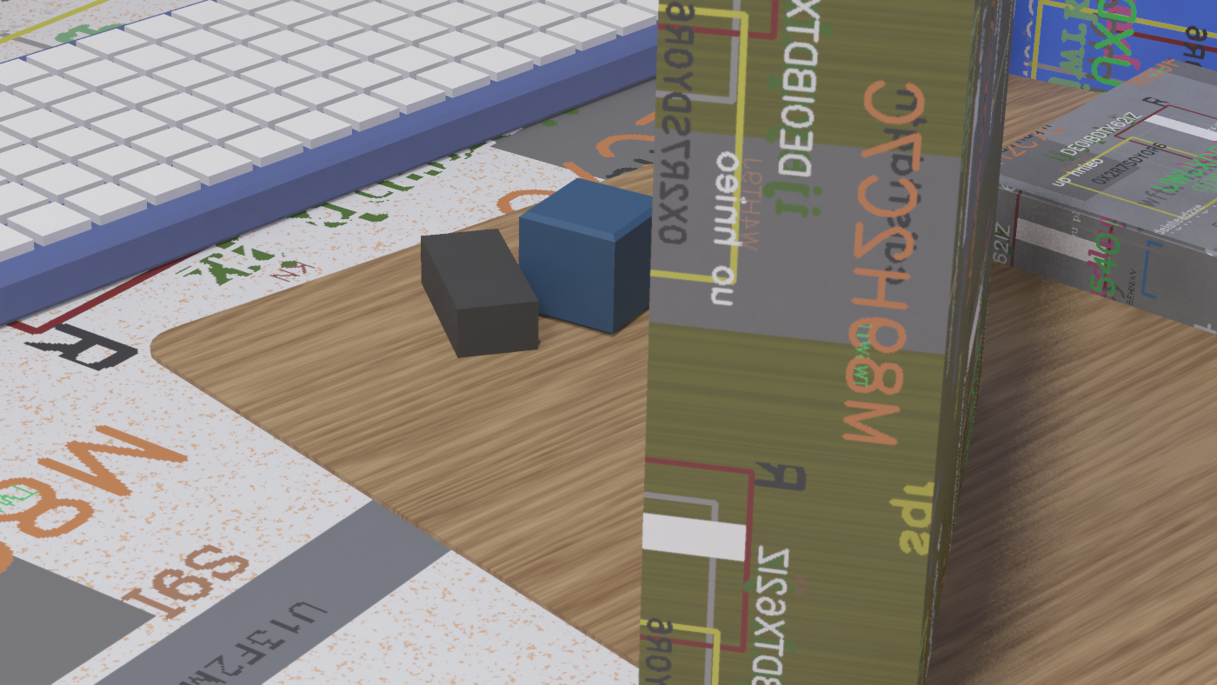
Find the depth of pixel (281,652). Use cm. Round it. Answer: 59 centimeters
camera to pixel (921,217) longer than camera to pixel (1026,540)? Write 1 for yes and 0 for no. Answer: 0
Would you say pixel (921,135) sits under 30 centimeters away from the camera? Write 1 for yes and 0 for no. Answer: 0
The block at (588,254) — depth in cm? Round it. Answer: 72 centimeters
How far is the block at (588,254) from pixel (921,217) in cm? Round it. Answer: 22 centimeters
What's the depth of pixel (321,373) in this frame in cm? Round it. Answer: 71 centimeters
